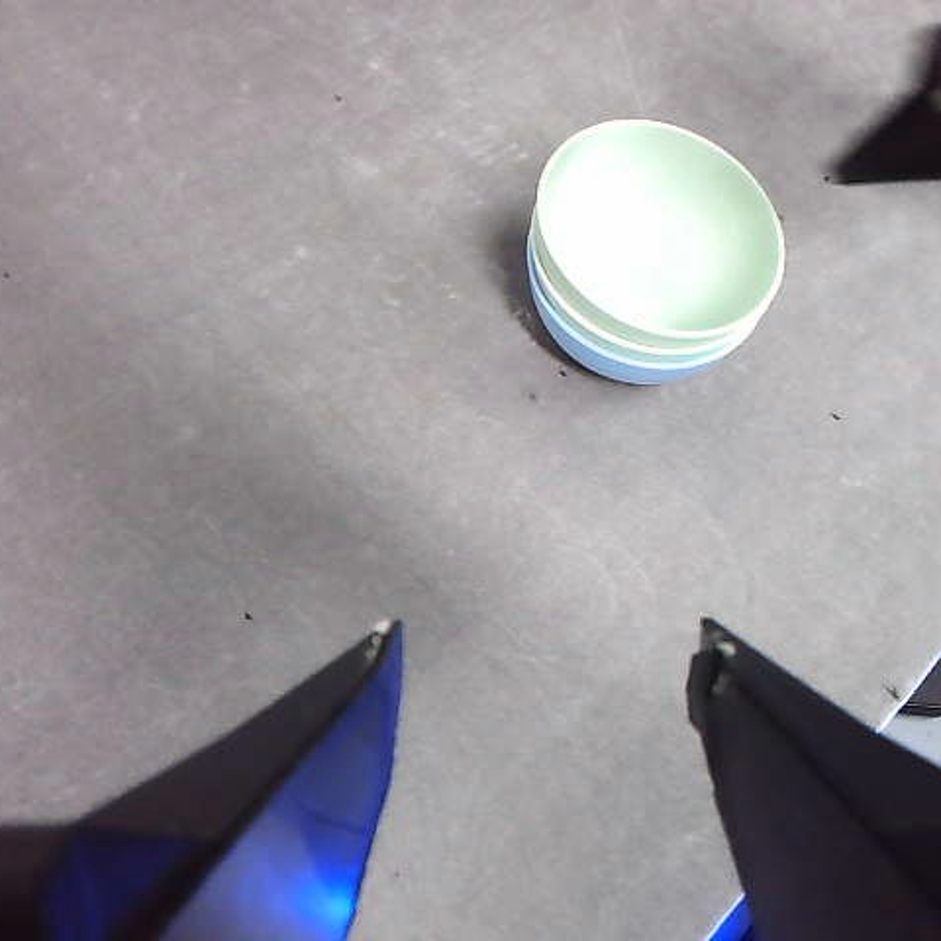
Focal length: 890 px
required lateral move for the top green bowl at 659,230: Right.
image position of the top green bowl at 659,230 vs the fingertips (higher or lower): Higher.
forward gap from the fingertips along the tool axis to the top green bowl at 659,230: 17 inches.
